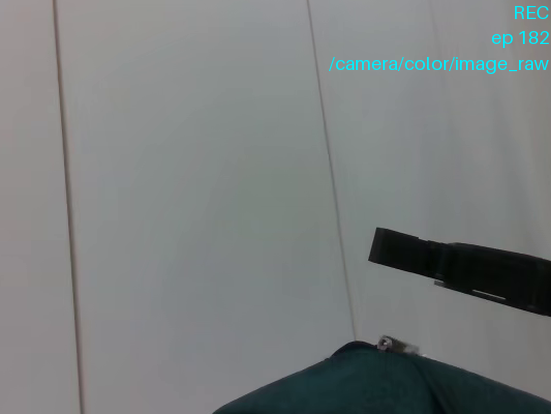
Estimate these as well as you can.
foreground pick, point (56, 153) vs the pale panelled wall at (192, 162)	point (56, 153)
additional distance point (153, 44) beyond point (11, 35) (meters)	0.111
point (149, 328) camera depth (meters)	0.540
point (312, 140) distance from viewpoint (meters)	0.768
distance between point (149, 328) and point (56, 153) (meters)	0.166
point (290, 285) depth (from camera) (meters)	0.688
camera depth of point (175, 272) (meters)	0.573
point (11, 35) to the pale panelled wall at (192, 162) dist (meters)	0.196
